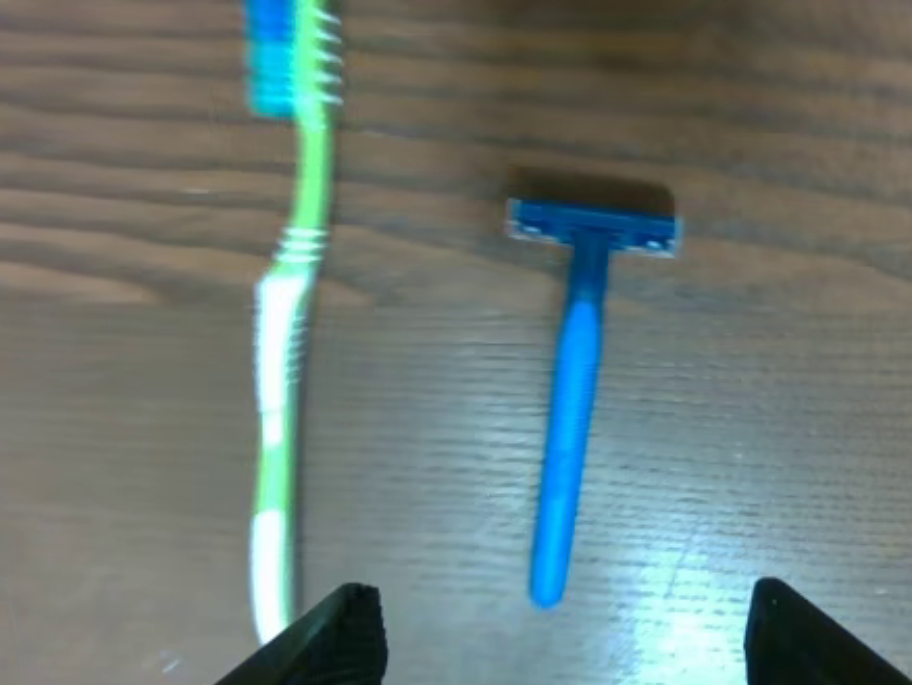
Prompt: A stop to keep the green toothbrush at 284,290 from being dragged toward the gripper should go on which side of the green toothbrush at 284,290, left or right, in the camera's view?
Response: Right

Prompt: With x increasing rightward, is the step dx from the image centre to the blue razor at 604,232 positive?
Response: Yes

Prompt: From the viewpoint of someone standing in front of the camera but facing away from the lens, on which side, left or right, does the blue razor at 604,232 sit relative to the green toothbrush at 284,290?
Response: Right

